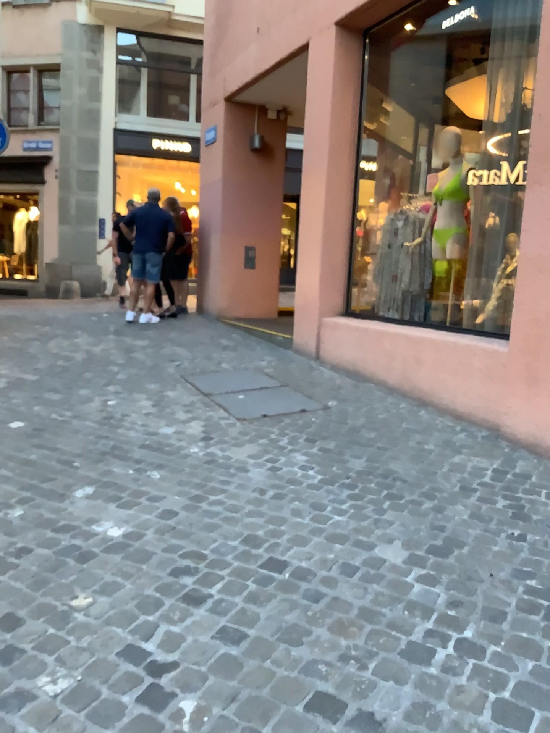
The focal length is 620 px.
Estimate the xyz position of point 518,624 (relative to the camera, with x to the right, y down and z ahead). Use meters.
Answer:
(0.76, 0.83, 1.92)

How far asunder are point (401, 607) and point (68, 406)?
120 inches

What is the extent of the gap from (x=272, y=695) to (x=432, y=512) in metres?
1.31

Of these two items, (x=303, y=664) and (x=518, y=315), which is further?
(x=518, y=315)

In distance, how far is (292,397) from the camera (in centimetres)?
460

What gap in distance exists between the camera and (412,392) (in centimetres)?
462

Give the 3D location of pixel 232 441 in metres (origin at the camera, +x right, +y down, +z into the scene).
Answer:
(-0.25, 0.49, 3.68)

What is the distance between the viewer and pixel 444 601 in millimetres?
2039

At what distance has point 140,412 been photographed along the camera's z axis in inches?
167

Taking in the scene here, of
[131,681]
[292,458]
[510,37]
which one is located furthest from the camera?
[510,37]

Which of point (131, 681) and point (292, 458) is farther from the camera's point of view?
point (292, 458)

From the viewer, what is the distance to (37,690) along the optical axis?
1675 mm

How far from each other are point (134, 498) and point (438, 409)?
234 cm

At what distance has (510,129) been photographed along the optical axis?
14.1 feet

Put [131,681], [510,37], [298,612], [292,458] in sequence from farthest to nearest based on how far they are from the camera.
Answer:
[510,37], [292,458], [298,612], [131,681]

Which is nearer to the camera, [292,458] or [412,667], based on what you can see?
[412,667]

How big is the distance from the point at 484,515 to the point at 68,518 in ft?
5.89

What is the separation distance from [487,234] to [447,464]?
2.15 meters

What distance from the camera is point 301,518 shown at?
266 cm

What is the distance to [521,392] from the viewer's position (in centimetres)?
356

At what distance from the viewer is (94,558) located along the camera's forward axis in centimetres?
232

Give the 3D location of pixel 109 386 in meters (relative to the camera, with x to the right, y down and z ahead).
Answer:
(-1.31, 0.22, 4.90)

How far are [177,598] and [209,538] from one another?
42 cm
